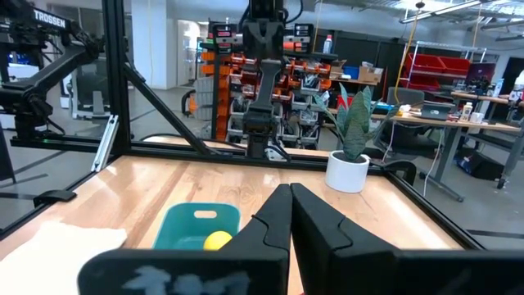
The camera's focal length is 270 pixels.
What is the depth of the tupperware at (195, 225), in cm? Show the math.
Real size ≈ 10.8 cm
Edges: (160, 225), (239, 225)
Apparent size = 239 - 160 = 79 px
Depth = focal length × real size / apparent size = 270 × 10.8 / 79 = 36.9 cm
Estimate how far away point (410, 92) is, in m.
2.637
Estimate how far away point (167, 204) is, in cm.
49.7
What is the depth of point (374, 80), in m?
3.711
